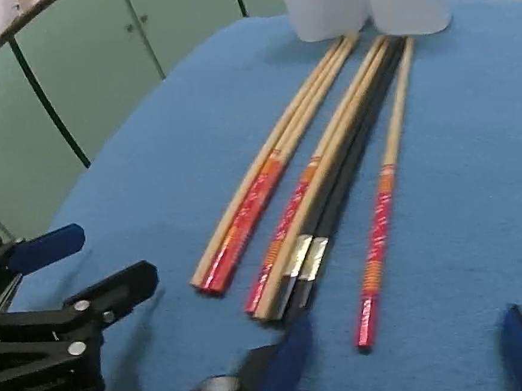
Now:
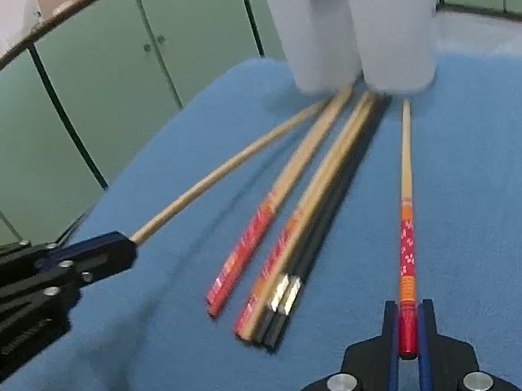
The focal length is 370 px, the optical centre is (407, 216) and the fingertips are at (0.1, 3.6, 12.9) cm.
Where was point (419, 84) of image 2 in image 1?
[434, 27]
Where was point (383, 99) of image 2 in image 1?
[397, 42]
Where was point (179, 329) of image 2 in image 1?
[178, 312]
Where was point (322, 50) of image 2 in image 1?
out of view
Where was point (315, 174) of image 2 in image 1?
[330, 119]
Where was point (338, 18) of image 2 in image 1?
out of view
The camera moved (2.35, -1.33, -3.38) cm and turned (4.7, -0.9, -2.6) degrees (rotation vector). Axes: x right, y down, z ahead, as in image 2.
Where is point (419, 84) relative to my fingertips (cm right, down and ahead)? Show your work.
Same point in image 1: (434, 27)
Lens distortion: too large to triangulate
Estimated depth ≈ 32.0 cm
Right of the camera ≈ 1.1 cm
Down from the camera ≈ -11.9 cm
Offset = (right, down, depth) - fingertips = (1.1, -11.9, 32.0) - (0.1, 3.6, 12.9) = (1.0, -15.5, 19.1) cm
Between the fingers? no
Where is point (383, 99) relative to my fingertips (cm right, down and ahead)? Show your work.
Same point in image 1: (397, 42)
Lens distortion: large, but it mostly cancels out here
Without the rotation = (397, 42) rotated by (-4.7, 0.9, 2.6) degrees = (410, 78)
Disparity in x = 410 - 383 = 27 px
Pixels from centre = 410 - 407 = 3 px
Depth = (focal length × move right - pixels from centre × move ahead) / disparity = (370 × 2.35 - 3 × (-3.38)) / 27 = (869.5 - (-10.14)) / 27 = 879.64 / 27 = 32.6 cm
Right of the camera ≈ -2.2 cm
Down from the camera ≈ -10.7 cm
Offset = (right, down, depth) - fingertips = (-2.2, -10.7, 32.6) - (0.1, 3.6, 12.9) = (-2.3, -14.3, 19.7) cm
Between the fingers? no
